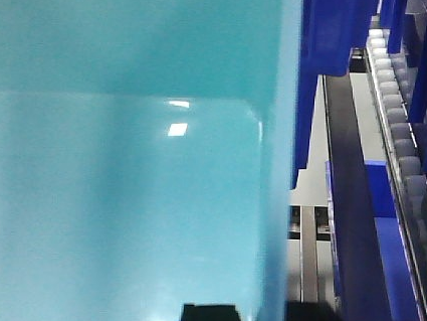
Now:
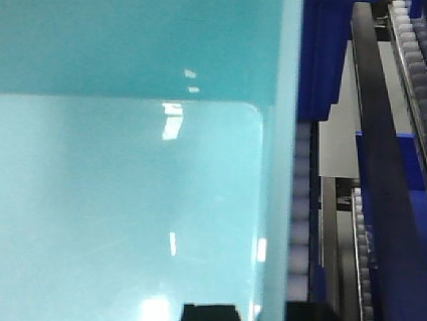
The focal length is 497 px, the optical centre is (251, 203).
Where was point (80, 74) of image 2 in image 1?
[77, 72]
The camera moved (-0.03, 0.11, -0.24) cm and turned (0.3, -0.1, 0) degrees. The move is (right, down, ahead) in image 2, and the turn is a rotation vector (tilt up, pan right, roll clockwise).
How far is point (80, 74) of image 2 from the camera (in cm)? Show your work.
Same point in image 1: (77, 72)
Lens distortion: small
With the camera's turn undone = (77, 72) rotated by (-0.3, 0.1, 0) degrees = (78, 75)
Shift in x = 78 - 80 = -2 px, too small to triangulate
Depth by eye ≈ 23.5 cm
